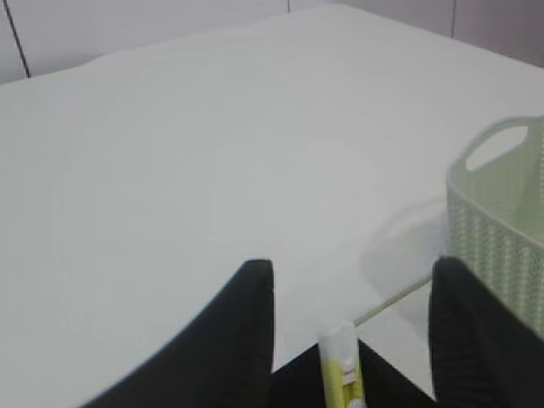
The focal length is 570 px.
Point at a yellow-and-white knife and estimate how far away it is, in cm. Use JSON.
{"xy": [343, 391], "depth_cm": 21.1}
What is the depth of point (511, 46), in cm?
134.8
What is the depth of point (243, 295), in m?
0.10
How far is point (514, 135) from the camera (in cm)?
41.2
